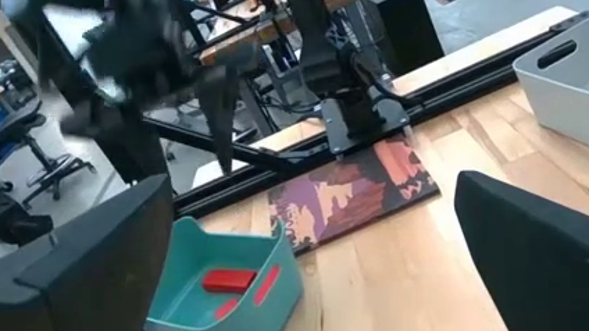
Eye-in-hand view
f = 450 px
The TCP, moving up or down in the tool frame to center on the teal bin at column 224, row 326, needs to go 27.3 cm down.
The forward offset of the teal bin at column 224, row 326 from the gripper's fingertips along the approach axis is 22.0 cm.
The side offset from the fingertips to the teal bin at column 224, row 326 works out to 6.3 cm to the left.
